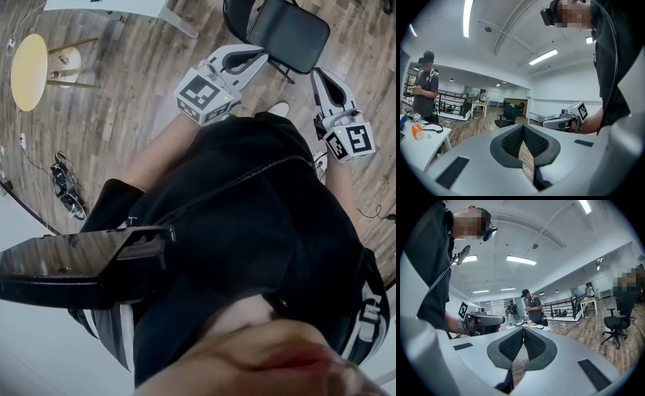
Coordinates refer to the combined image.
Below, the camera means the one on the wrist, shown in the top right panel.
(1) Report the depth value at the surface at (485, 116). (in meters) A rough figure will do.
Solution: 2.96 meters
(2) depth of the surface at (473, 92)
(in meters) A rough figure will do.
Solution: 4.91 meters
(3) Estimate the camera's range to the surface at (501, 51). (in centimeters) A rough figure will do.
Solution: 224 centimeters
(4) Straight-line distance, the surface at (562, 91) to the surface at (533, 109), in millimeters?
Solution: 2031 millimeters
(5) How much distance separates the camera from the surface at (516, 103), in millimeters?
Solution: 5243 millimeters
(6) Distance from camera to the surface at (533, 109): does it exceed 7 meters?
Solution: No
